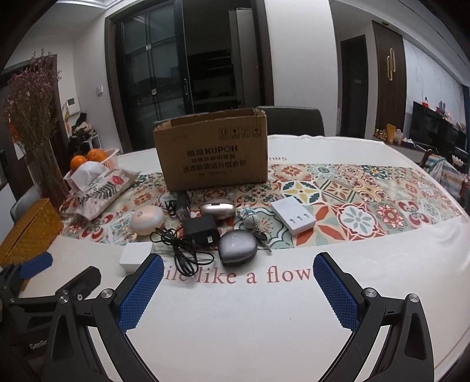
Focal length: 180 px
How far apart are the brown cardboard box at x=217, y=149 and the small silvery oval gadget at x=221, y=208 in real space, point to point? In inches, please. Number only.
4.9
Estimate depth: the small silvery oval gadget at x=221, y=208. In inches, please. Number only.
11.8
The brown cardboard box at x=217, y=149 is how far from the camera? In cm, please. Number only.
34.6
